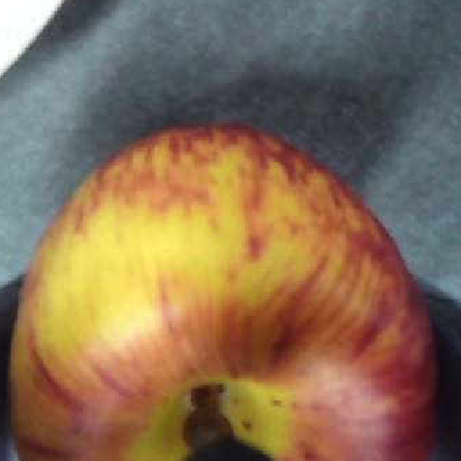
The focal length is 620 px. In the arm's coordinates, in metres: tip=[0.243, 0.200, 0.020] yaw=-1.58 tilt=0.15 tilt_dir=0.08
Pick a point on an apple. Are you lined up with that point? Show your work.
Apple: pixel (215, 291)
Spot straight below the gripper: (218, 279)
Gap right in the image ≈ 0.000 m
Gap up in the image ≈ 0.021 m
Image right, in the arm's axes = (cos(yaw), sin(yaw)) = (cos(-1.58), sin(-1.58)) = (-0.009, -1.000)
Image up, in the arm's axes = (-sin(yaw), cos(yaw)) = (1.000, -0.009)
Move = gap right * image right + gap up * image up = 0.000 * (-0.009, -1.000) + 0.021 * (1.000, -0.009) = (0.021, 0.000) m
Target = tip + move = (0.243, 0.200) + (0.021, 0.000) = (0.264, 0.200) m
Length of the move = sqrt(0.021^2 + 0.000^2) = 0.021 m
Lined up (within 0.02 m)? 0.021 >= 0.02, so no
